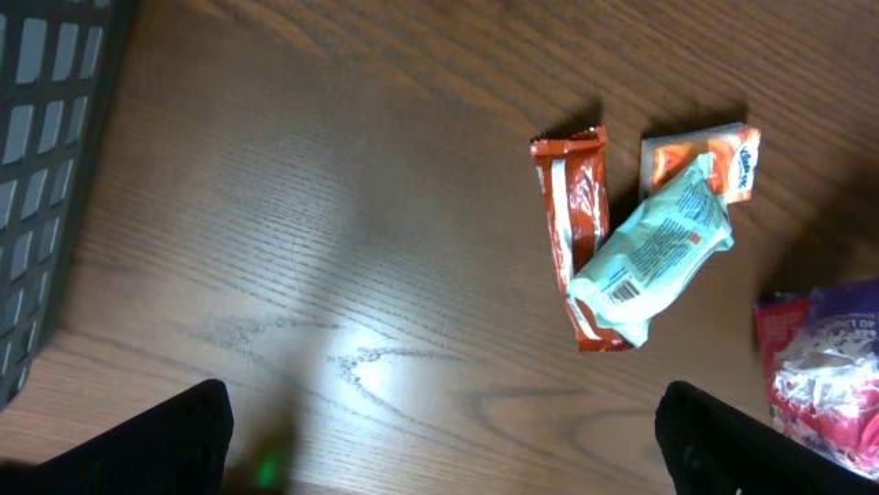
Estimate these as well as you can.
Question: How far is the fingertip position from the bar seen at (574, 219)?
Answer: 24.6 cm.

